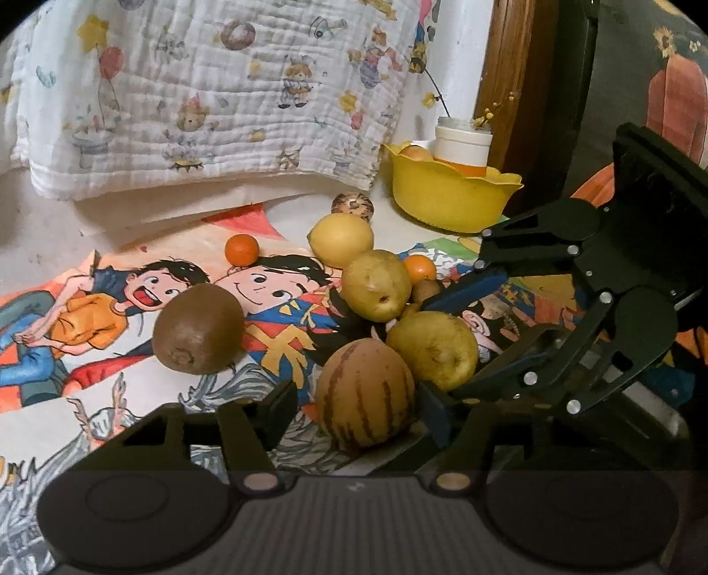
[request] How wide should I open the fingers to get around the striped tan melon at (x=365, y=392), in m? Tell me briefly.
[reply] Something like 0.050 m.
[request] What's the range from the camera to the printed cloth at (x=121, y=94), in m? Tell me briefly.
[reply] Around 0.154 m.
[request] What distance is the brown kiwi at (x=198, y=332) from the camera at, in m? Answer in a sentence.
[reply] The camera is 0.165 m from the brown kiwi at (x=198, y=332).
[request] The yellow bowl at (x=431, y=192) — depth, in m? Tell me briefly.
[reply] About 0.407 m from the camera.
